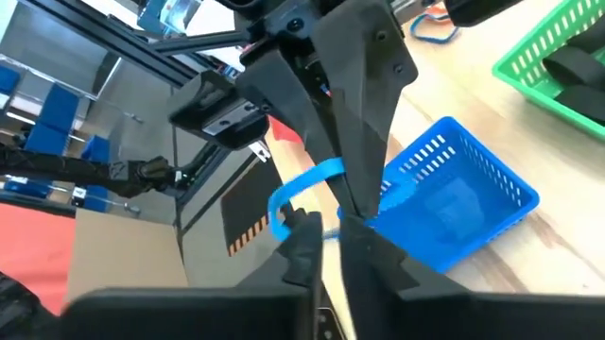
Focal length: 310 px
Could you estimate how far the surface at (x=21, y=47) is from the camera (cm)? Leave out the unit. 315.6
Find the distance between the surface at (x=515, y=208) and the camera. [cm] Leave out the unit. 27.2
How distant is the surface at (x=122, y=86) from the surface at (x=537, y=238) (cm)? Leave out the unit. 475.6
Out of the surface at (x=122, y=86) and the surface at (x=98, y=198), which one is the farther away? surface at (x=122, y=86)
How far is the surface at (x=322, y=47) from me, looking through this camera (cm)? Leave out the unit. 12.4
